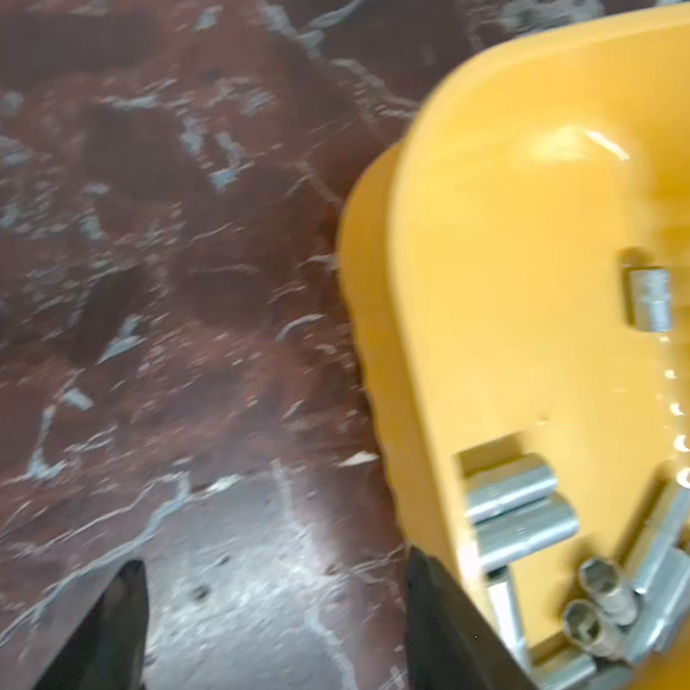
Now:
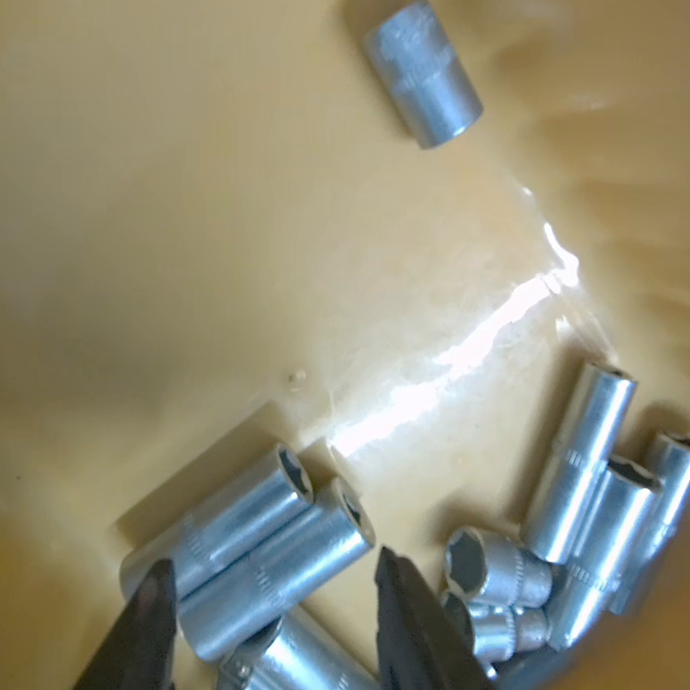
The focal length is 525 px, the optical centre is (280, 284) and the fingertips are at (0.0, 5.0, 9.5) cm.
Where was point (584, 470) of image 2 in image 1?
[664, 542]
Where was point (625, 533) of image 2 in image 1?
[676, 590]
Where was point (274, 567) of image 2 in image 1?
[527, 524]
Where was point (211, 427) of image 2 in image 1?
[502, 427]
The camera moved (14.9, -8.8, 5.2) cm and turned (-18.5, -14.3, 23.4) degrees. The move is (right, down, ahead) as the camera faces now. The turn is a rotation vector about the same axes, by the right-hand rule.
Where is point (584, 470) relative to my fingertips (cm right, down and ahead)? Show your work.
Match in image 1: (664, 542)
Lens distortion: small
Corrected for the turn = (664, 542) rotated by (18.5, 14.3, -23.4) degrees = (936, 168)
Shift in x = 936 − 584 = 352 px
Pixels from centre = 936 − 280 = 656 px
Depth = (focal length × move right − pixels from centre × move ahead) / shift = (525 × 14.9 − 656 × 5.2) / 352 = (7822.5 − 3411.2) / 352 = 4411.3 / 352 = 12.5 cm
Right of the camera ≈ 7.3 cm
Down from the camera ≈ 4.2 cm
From the fingertips = (right, down, depth) − fingertips = (7.3, 4.2, 12.5) − (0.0, 5.0, 9.5) = (7.3, -0.8, 3.0) cm
Between the fingers? no
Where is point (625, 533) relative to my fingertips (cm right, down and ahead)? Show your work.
Match in image 1: (676, 590)
Lens distortion: small
Corrected for the turn = (676, 590) rotated by (18.5, 14.3, -23.4) degrees = (960, 215)
Shift in x = 960 − 625 = 335 px
Pixels from centre = 960 − 280 = 680 px
Depth = (focal length × move right − pixels from centre × move ahead) / shift = (525 × 14.9 − 680 × 5.2) / 335 = (7822.5 − 3536) / 335 = 4286.5 / 335 = 12.8 cm
Right of the camera ≈ 8.4 cm
Down from the camera ≈ 5.7 cm
From the fingertips = (right, down, depth) − fingertips = (8.4, 5.7, 12.8) − (0.0, 5.0, 9.5) = (8.4, 0.7, 3.3) cm
Between the fingers? no
